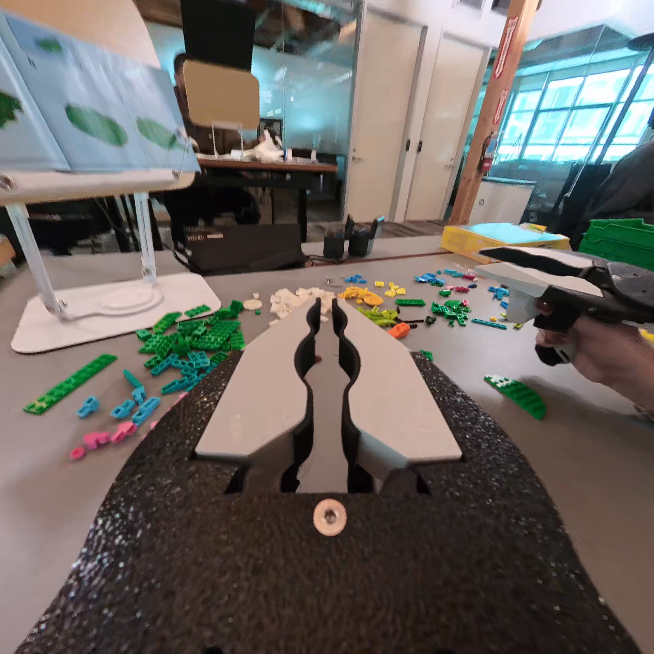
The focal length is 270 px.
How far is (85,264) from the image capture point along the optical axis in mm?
513

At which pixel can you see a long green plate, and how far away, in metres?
(71, 382), 0.263 metres

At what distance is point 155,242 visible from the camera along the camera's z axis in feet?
5.91

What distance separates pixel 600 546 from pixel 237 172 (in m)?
1.89

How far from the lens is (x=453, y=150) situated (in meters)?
4.65

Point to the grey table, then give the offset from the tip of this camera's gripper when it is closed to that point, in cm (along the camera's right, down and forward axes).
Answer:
[583,478], offset (20.3, 13.5, 6.6)

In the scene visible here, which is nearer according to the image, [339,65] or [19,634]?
[19,634]

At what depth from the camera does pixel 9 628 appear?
0.13 metres

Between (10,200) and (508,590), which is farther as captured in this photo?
(10,200)

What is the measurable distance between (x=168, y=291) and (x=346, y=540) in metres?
0.47

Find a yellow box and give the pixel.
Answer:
[495,240]

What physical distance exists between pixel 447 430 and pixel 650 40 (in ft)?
13.75

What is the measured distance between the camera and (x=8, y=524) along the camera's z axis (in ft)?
0.55

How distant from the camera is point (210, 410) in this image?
0.242 ft

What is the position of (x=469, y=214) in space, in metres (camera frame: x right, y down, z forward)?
(1.872, -1.477, 3.612)

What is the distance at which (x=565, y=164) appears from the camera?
416.1cm

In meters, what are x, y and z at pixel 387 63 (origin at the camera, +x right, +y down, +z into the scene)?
(0.782, -3.429, 3.570)

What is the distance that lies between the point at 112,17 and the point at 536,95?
6.19m

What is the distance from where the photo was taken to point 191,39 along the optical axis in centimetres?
115.3
